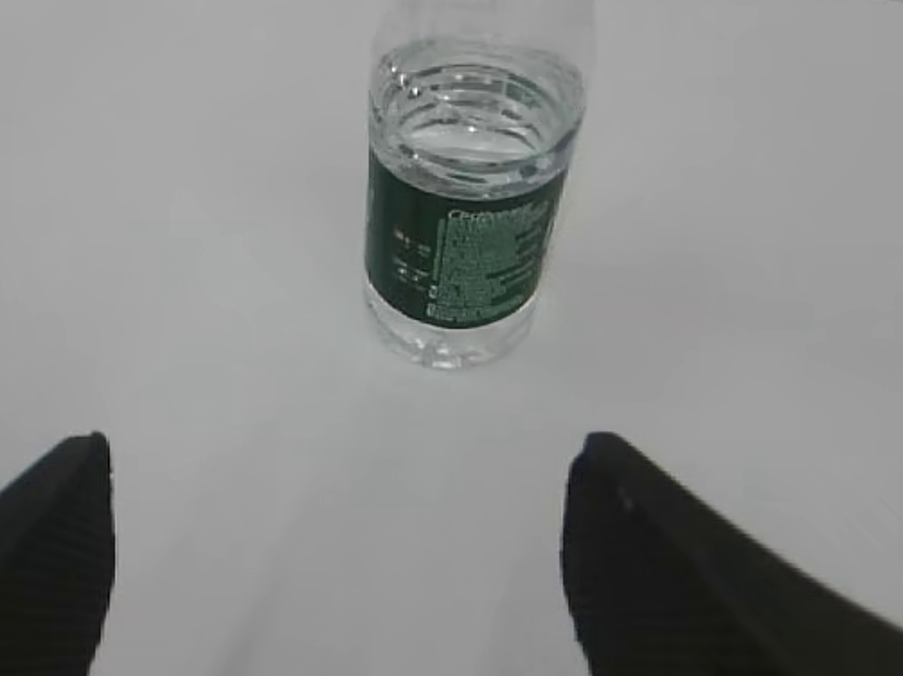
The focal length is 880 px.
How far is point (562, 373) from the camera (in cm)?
29.6
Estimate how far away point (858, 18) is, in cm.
43.5
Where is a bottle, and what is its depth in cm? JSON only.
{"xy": [486, 42], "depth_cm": 22.0}
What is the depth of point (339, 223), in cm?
34.2
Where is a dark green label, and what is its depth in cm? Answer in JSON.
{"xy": [457, 263], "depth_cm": 25.4}
